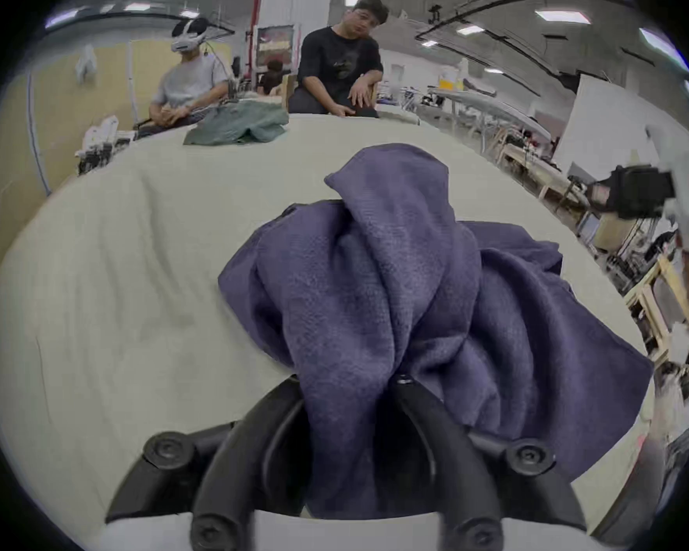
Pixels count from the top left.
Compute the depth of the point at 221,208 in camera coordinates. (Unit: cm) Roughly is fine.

Approximately 22 centimetres.

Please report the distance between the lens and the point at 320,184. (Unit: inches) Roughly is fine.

Approximately 11 inches.

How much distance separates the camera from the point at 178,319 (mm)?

Approximately 127 millimetres.

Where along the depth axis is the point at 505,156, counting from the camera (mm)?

The depth is 2907 millimetres.

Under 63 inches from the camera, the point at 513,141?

no

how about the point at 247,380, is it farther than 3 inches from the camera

yes

